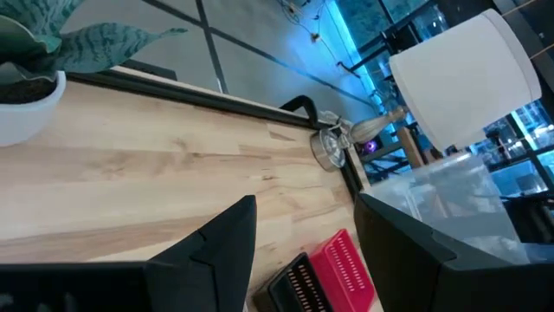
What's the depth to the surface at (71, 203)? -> about 303 mm
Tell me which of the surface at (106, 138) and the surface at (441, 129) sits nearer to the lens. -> the surface at (106, 138)
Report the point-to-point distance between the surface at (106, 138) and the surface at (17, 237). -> about 144 mm
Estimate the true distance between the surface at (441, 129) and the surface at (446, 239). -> about 599 mm
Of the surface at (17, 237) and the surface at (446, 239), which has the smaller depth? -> the surface at (446, 239)
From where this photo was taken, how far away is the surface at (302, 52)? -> about 3499 mm
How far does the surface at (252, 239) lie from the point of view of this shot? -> about 93 mm
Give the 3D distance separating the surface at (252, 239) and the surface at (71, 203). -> about 304 mm
